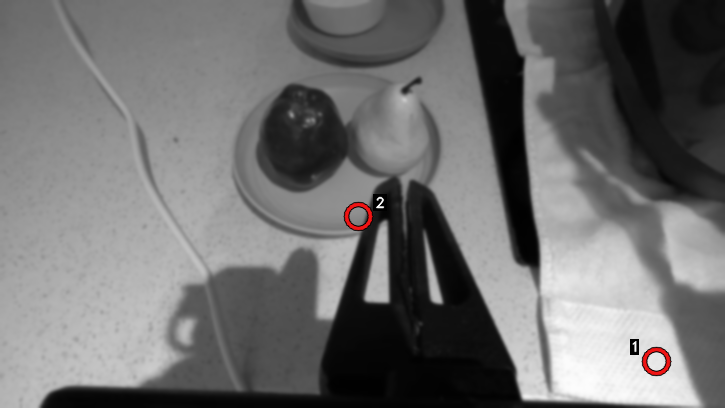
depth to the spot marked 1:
10.3 inches
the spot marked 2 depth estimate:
12.7 inches
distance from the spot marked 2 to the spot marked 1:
9.6 inches
